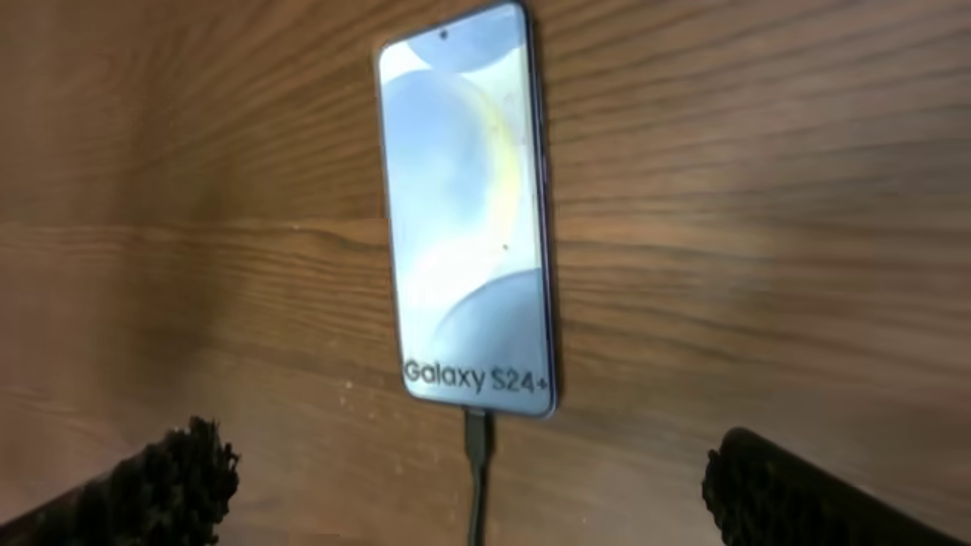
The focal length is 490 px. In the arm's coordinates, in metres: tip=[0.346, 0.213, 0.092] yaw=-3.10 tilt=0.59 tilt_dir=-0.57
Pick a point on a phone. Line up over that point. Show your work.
Phone: at (457, 70)
Where the gripper would land: (610, 341)
Error right in the picture: about -0.062 m
Error up in the picture: about 0.103 m
Picture right, in the arm's axes = (cos(yaw), sin(yaw)) = (cos(-3.10), sin(-3.10)) = (-0.999, -0.042)
Picture up, in the arm's axes = (-sin(yaw), cos(yaw)) = (0.042, -0.999)
Move = error right * picture right + error up * picture up = -0.062 * (-0.999, -0.042) + 0.103 * (0.042, -0.999) = (0.066, -0.100) m
Goal = tip + move = (0.346, 0.213) + (0.066, -0.100) = (0.412, 0.113) m
Length of the move = sqrt(0.066^2 + (-0.100)^2) = 0.120 m
Lined up already (within 0.02 m)? 0.120 >= 0.02, so no
